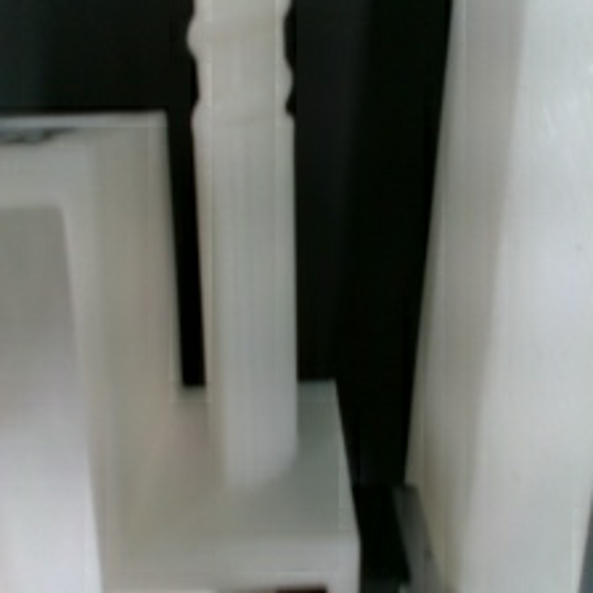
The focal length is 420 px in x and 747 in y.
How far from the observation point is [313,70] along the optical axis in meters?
0.088

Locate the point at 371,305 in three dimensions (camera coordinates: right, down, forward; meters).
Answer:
(0.015, 0.002, 0.087)

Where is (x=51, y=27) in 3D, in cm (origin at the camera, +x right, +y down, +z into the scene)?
(-5.1, -3.0, 8.5)

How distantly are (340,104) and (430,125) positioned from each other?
0.020 meters

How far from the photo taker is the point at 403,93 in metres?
0.089

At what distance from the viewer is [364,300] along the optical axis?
0.284ft

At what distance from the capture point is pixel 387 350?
87mm

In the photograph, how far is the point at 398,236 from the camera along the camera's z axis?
8.9 centimetres

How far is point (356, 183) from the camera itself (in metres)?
0.091

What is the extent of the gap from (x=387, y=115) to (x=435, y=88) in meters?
0.011

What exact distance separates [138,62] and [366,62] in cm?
4.6

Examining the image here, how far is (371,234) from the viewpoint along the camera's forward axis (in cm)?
9.1

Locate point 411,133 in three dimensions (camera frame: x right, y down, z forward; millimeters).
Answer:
(24, -19, 90)

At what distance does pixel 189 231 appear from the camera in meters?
0.083

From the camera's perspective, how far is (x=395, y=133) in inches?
3.55

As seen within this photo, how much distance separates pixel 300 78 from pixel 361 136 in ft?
0.048

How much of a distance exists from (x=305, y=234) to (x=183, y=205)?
2.5 cm

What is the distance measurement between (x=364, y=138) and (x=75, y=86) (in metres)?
0.060
